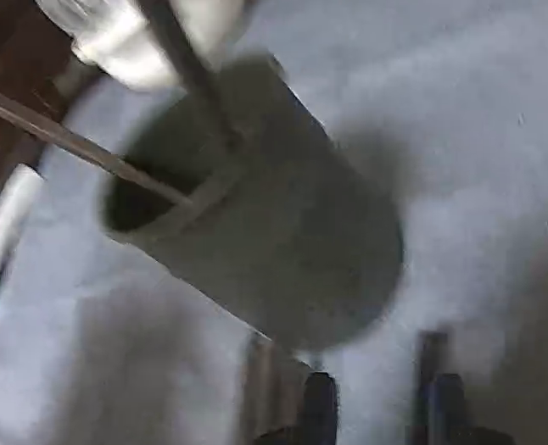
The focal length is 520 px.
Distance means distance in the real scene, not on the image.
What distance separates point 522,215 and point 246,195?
0.116m

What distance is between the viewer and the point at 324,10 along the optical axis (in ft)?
1.289

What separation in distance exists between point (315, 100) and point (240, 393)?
0.185 metres

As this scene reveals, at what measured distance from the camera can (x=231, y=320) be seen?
0.839 ft

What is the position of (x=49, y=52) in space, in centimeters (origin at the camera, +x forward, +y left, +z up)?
(60.9, 29.8, 21.8)

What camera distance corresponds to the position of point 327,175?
17.2 cm

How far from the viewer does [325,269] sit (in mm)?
177

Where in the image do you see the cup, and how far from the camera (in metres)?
(267,211), 0.154 metres

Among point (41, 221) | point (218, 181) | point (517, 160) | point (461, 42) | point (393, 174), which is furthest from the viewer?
point (41, 221)

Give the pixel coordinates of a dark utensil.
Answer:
(419, 415)

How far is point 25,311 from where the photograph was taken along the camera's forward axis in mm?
408

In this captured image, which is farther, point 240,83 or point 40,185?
point 40,185

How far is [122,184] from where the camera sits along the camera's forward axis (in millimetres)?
192

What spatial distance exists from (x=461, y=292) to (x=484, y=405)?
0.155ft

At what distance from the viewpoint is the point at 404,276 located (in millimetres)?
210

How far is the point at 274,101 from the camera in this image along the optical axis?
0.152 m

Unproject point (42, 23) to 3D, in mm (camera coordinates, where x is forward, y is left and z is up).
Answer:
(599, 310, 256)

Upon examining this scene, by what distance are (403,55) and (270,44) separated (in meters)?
0.143

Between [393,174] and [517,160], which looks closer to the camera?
[517,160]
